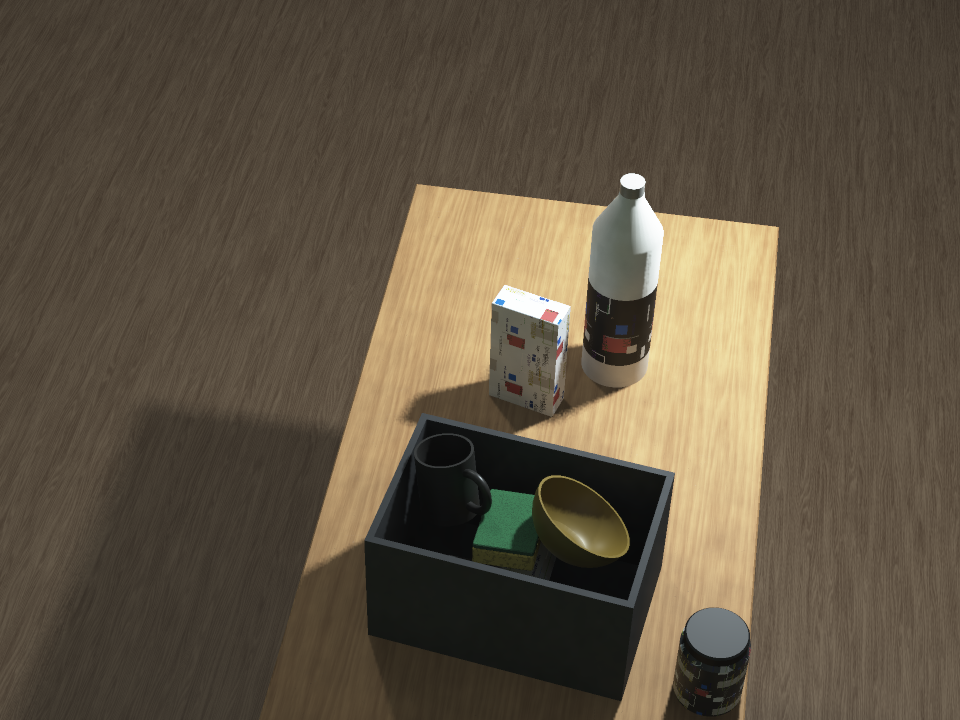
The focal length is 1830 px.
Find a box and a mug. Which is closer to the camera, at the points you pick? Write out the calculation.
Box: at (528, 350), depth ≈ 228.4 cm
Mug: at (449, 480), depth ≈ 203.1 cm
Compare the depths: 203.1 < 228.4
Closer to the camera: mug
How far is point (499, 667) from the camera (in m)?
2.066
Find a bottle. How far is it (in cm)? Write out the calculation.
Pixel: (622, 288)
Edge pixels: (588, 277), (657, 283)
Size in the image = √((657 - 588)² + (283 - 277)²) = 69 px
Real size ≈ 8.6 cm
Depth = focal length × real size / size in the image = 1830 × 8.6 / 69 = 228.1 cm
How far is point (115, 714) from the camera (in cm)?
292.1
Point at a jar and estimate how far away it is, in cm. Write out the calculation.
Pixel: (712, 662)
Edge pixels: (677, 654), (746, 668)
Size in the image = √((746 - 677)² + (668 - 654)²) = 70 px
Real size ≈ 7.6 cm
Depth = focal length × real size / size in the image = 1830 × 7.6 / 70 = 198.7 cm
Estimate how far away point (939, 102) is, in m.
4.115
